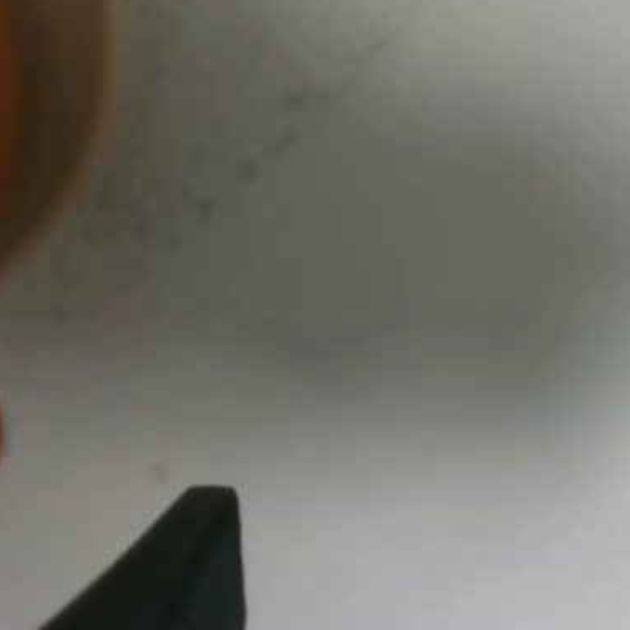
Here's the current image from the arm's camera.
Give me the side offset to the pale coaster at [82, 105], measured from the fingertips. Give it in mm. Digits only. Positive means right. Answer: -66
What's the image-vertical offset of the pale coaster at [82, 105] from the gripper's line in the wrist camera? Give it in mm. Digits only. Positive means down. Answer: -32
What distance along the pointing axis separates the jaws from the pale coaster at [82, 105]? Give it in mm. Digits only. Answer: 81
